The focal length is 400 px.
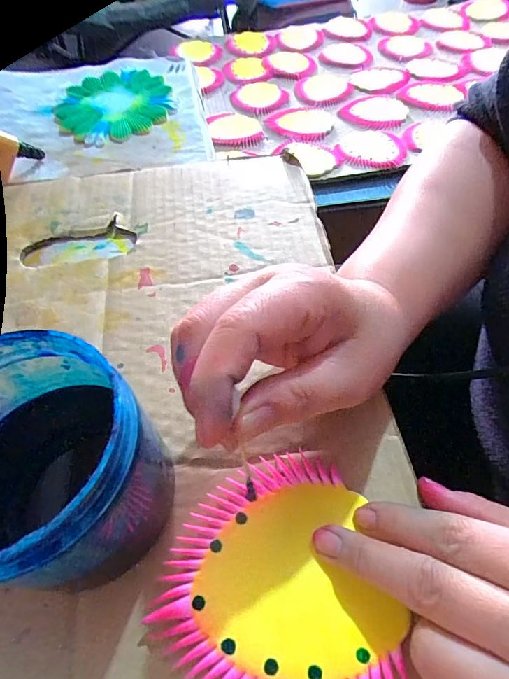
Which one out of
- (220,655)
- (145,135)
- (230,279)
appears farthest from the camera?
(145,135)

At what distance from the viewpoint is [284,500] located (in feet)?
0.62

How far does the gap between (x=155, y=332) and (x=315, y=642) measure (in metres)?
0.18

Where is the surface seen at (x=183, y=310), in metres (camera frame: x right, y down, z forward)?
(-0.047, -0.019, 0.265)

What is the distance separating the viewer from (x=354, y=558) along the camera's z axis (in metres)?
0.16

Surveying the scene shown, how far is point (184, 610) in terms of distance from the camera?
165 mm

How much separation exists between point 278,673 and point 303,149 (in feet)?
2.02

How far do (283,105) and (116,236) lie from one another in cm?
50.1

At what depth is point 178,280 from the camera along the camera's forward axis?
280 mm

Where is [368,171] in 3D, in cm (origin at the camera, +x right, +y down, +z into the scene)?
(16.3, -23.8, 57.2)

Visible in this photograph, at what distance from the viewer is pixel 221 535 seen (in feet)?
0.60

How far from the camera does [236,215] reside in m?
0.32

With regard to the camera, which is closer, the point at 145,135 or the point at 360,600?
the point at 360,600

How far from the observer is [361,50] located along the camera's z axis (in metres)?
0.80

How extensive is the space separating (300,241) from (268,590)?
222 mm

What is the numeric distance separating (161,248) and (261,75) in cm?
61.2

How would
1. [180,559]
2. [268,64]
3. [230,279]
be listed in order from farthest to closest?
[268,64], [230,279], [180,559]

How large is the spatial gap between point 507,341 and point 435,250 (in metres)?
0.06

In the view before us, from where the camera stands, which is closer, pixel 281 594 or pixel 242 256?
pixel 281 594

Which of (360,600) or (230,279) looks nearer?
(360,600)

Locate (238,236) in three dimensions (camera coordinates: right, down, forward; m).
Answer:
(-0.012, -0.077, 0.302)

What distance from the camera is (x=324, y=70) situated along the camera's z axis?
755 mm

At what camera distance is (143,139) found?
1.295 feet
